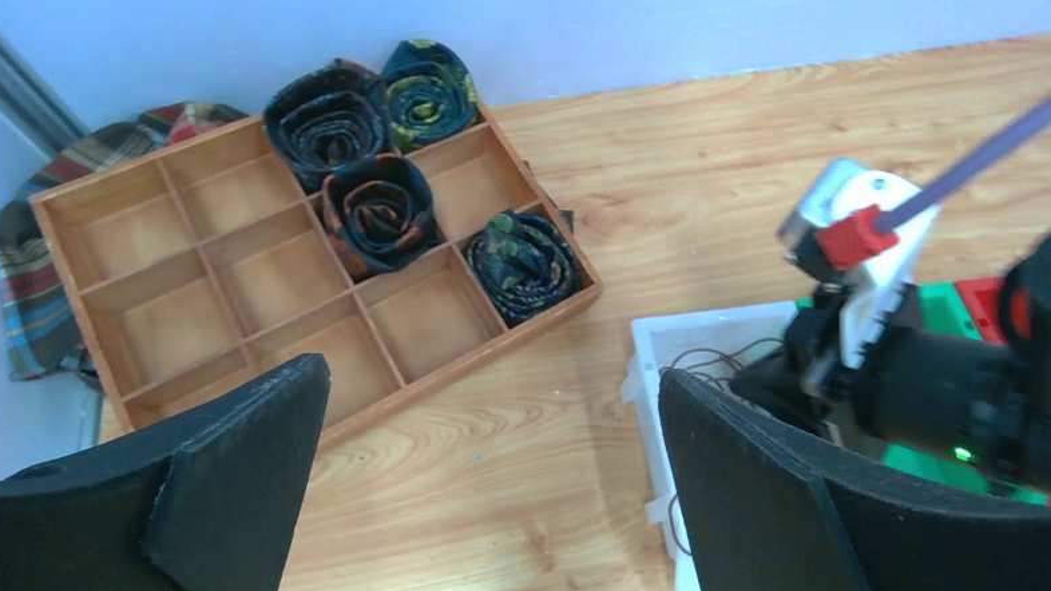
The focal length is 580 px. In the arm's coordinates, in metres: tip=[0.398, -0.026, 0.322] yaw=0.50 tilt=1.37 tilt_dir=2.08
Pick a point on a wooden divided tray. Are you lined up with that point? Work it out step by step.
Wooden divided tray: pixel (185, 272)
Going straight down, the gripper lands at: (501, 528)
Gap right in the picture ≈ -0.241 m
Gap up in the picture ≈ 0.168 m
Picture right, in the arm's axes = (cos(yaw), sin(yaw)) = (cos(0.50), sin(0.50)) = (0.878, 0.479)
Picture up, in the arm's axes = (-sin(yaw), cos(yaw)) = (-0.479, 0.878)
Move = gap right × picture right + gap up × picture up = -0.241 × (0.878, 0.479) + 0.168 × (-0.479, 0.878) = (-0.292, 0.032) m
Target = tip + move = (0.398, -0.026) + (-0.292, 0.032) = (0.106, 0.006) m
Length of the move = √((-0.292)² + 0.032²) = 0.294 m
Lined up (within 0.02 m)? 0.294 ≥ 0.02, so no
